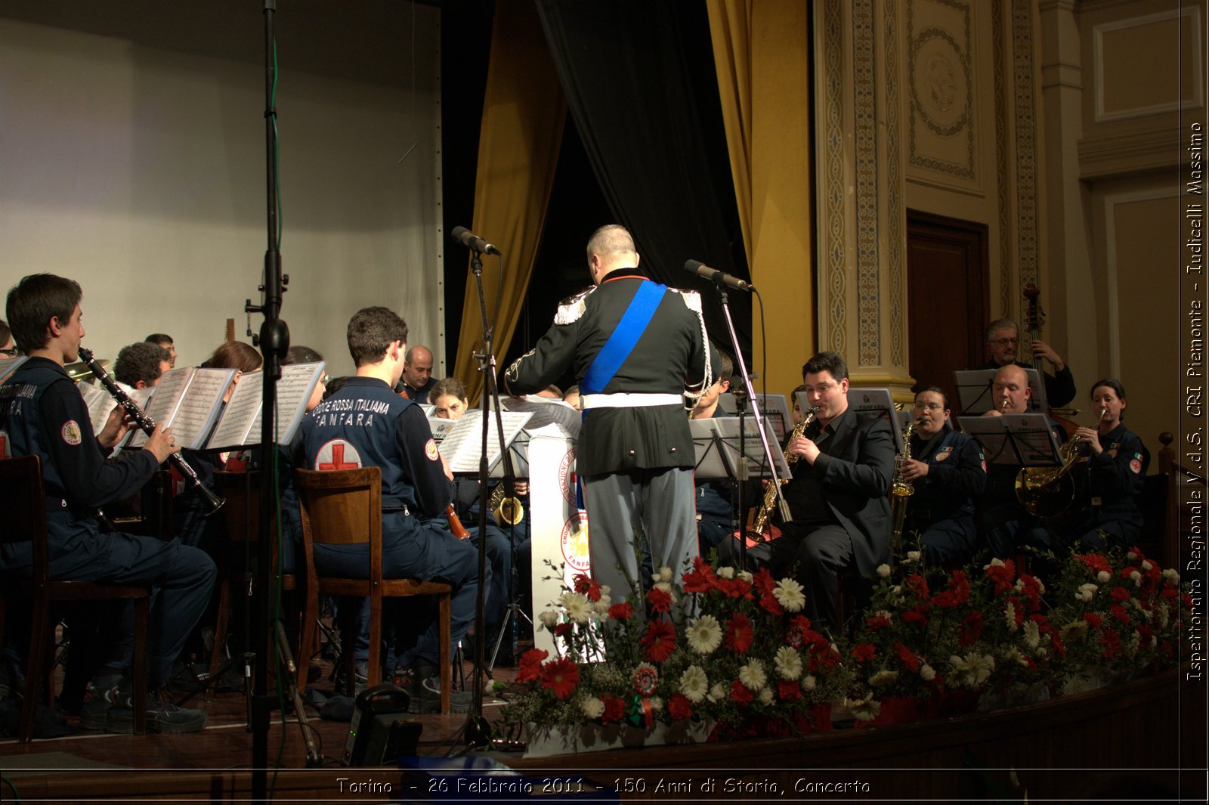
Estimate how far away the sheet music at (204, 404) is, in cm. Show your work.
Edges: (217, 369), (184, 449)
Physical size parallel to the image plane ~ 30.6 cm
Size in pixels = sqrt((217 - 184)**2 + (449 - 369)**2) = 87 px
Focal length ~ 1140 px
Distance = focal length * physical size / size in pixels = 1140 * 30.6 / 87 = 401.0 cm
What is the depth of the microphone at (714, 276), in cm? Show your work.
Edges: (684, 263), (752, 291)
Physical size parallel to the image plane ~ 29.4 cm
Size in pixels = sqrt((752 - 684)**2 + (291 - 263)**2) = 74 px
Distance = focal length * physical size / size in pixels = 1140 * 29.4 / 74 = 452.9 cm
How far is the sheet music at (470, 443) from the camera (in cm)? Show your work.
Edges: (438, 449), (531, 413)
Physical size parallel to the image plane ~ 41.0 cm
Size in pixels = sqrt((531 - 438)**2 + (449 - 413)**2) = 100 px
Distance = focal length * physical size / size in pixels = 1140 * 41.0 / 100 = 467.4 cm
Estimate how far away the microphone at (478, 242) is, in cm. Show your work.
Edges: (454, 227), (500, 256)
Physical size parallel to the image plane ~ 18.0 cm
Size in pixels = sqrt((500 - 454)**2 + (256 - 227)**2) = 54 px
Distance = focal length * physical size / size in pixels = 1140 * 18.0 / 54 = 380.0 cm
